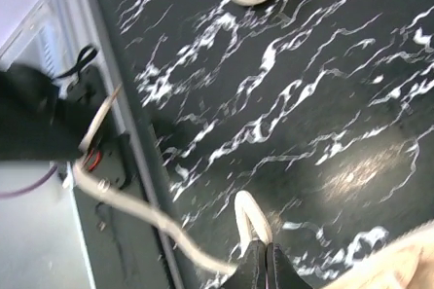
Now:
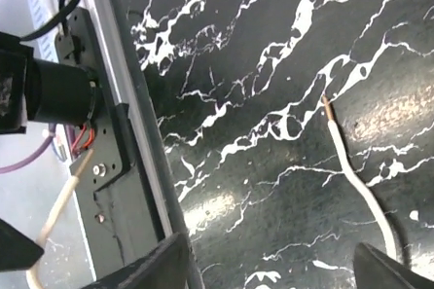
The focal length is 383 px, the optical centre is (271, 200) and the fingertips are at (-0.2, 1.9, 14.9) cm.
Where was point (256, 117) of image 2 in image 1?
[236, 129]
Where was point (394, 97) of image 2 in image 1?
[331, 103]
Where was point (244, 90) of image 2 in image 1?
[227, 111]
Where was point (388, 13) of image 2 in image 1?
[323, 53]
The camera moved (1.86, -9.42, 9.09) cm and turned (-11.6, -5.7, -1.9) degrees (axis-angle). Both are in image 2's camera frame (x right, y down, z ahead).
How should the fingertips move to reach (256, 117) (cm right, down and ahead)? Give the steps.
Same point in image 1: (236, 129)
Lens distortion: small
Corrected for the turn = (236, 129) rotated by (11.6, 5.7, 1.9) degrees = (277, 44)
Disparity in y = 44 - 117 = -73 px
Pixels from centre = 44 - 200 = -156 px
Depth = (focal length · move down - pixels from centre · move ahead) / disparity = (383 · (-9.42) - (-156) · 9.09) / (-73) = (-3607.86 - (-1418.04)) / (-73) = -2189.82 / (-73) = 30.0 cm
Right of the camera = (x - centre x) · depth / focal length = (256 - 271) · 30.0 / 383 = -1.2 cm
Down from the camera = (y - centre y) · depth / focal length = (117 - 200) · 30.0 / 383 = -6.5 cm
From the fingertips = (right, down, depth) - fingertips = (-1.2, -6.5, 30.0) - (-0.2, 1.9, 14.9) = (-1.0, -8.4, 15.1) cm
Would closing now pinch that exact spot? no
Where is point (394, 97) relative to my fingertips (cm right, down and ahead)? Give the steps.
Same point in image 1: (331, 103)
Lens distortion: small
Corrected for the turn = (331, 103) rotated by (11.6, 5.7, 1.9) degrees = (382, 14)
Disparity in y = 14 - 97 = -83 px
Pixels from centre = 14 - 200 = -186 px
Depth = (focal length · move down - pixels from centre · move ahead) / disparity = (383 · (-9.42) - (-186) · 9.09) / (-83) = (-3607.86 - (-1690.74)) / (-83) = -1917.12 / (-83) = 23.1 cm
Right of the camera = (x - centre x) · depth / focal length = (394 - 271) · 23.1 / 383 = 7.4 cm
Down from the camera = (y - centre y) · depth / focal length = (97 - 200) · 23.1 / 383 = -6.2 cm
From the fingertips = (right, down, depth) - fingertips = (7.4, -6.2, 23.1) - (-0.2, 1.9, 14.9) = (7.6, -8.1, 8.2) cm
Would closing now pinch that exact spot? no
